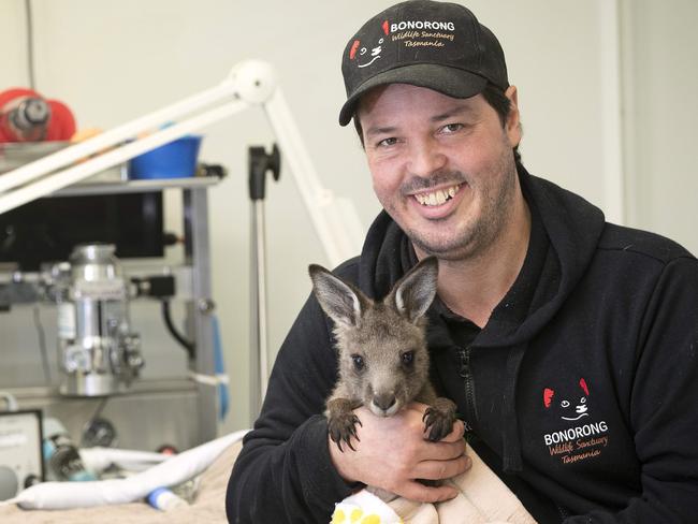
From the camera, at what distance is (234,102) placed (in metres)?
2.64

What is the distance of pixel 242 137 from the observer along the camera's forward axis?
416 centimetres

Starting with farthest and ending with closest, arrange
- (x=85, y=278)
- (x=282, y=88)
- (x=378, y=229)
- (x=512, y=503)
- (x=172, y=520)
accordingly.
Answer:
(x=282, y=88)
(x=85, y=278)
(x=172, y=520)
(x=378, y=229)
(x=512, y=503)

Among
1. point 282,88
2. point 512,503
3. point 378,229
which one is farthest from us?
point 282,88

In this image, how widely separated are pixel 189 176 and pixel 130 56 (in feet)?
3.34

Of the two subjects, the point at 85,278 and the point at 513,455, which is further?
the point at 85,278

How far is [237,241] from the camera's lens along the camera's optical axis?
4.17 m

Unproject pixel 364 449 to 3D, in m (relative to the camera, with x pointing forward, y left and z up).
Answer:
(1.55, -0.02, -0.28)

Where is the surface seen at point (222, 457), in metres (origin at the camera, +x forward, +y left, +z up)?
(2.60, 0.31, -0.49)

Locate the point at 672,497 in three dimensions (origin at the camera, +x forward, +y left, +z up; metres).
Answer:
(1.46, -0.45, -0.33)

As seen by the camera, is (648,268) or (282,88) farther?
(282,88)

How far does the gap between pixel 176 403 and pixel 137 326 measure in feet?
2.92

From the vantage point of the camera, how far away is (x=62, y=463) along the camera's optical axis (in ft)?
9.20

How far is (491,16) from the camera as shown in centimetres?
432

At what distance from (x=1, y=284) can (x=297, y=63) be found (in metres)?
1.57

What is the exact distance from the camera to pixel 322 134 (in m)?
4.21

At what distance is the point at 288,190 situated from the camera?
419 centimetres

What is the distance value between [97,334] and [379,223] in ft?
4.93

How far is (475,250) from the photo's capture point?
5.41 feet

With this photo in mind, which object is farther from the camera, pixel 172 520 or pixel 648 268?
pixel 172 520

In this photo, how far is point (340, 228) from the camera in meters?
2.62

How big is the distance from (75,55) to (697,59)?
8.27ft

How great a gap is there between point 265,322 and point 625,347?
1.40 m
